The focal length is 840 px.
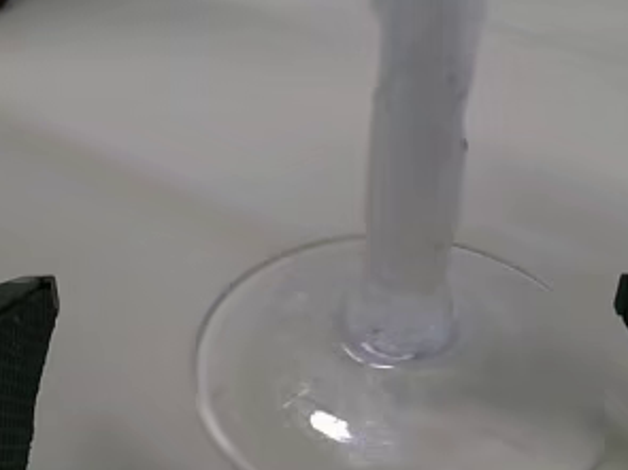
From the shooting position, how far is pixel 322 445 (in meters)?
0.14

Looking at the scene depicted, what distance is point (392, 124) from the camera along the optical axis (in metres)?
0.11

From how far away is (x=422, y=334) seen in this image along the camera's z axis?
144 millimetres

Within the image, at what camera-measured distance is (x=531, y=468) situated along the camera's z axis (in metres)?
0.13

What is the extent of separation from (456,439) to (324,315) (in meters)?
0.04

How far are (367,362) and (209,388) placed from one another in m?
0.03

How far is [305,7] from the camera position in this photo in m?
0.30

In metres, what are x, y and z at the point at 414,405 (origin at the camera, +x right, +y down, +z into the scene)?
(0.017, 0.029, 0.143)

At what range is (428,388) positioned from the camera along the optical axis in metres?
0.15

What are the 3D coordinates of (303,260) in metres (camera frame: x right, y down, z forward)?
(-0.002, 0.005, 0.176)

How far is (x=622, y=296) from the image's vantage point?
4.11 inches

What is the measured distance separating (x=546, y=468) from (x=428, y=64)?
6.9 centimetres

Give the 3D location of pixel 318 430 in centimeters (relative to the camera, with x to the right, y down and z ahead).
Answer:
(0.0, 3.2, 13.9)

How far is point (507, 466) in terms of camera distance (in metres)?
0.13

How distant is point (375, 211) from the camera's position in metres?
0.13
